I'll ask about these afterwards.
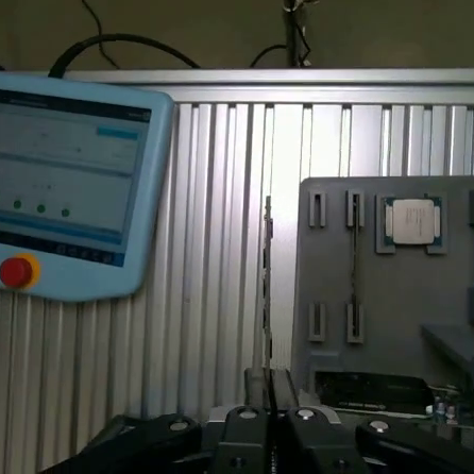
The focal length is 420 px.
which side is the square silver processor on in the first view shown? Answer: right
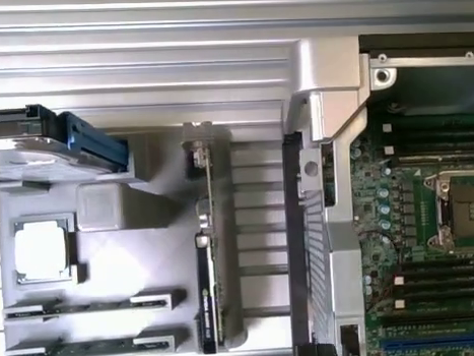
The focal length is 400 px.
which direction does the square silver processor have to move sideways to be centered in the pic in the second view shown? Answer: right
